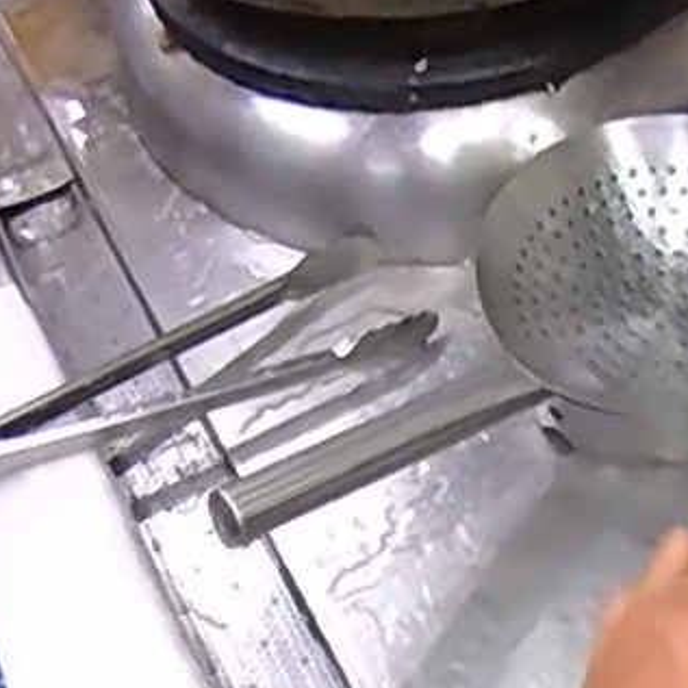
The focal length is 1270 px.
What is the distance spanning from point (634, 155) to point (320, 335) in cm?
24.7

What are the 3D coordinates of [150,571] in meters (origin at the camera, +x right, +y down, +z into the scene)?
(-0.110, 0.130, 0.748)

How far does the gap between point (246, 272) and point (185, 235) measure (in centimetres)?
6.4

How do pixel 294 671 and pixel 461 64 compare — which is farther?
pixel 461 64

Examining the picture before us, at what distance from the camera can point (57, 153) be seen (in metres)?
1.04

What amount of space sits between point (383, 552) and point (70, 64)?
1.837 feet

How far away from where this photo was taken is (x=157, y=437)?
834 mm

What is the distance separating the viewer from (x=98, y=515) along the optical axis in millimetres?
762

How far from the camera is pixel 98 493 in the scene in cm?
77.3

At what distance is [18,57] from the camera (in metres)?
1.12

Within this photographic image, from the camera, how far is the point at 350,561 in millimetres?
765

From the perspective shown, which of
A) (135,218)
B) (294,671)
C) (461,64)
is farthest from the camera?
(135,218)

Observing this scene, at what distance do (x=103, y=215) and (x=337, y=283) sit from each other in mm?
213

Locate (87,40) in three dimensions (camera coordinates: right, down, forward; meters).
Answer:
(-0.226, -0.268, 1.114)

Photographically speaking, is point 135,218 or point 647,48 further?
point 135,218

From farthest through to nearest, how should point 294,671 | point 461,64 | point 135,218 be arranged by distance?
point 135,218, point 461,64, point 294,671

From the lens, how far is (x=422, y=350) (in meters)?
0.85

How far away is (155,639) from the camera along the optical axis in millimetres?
711

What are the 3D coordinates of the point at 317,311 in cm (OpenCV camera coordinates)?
(-1.8, -2.3, 89.7)

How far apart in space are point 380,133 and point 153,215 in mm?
201

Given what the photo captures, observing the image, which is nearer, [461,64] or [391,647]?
[391,647]

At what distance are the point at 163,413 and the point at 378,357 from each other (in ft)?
0.47

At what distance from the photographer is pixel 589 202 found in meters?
0.84
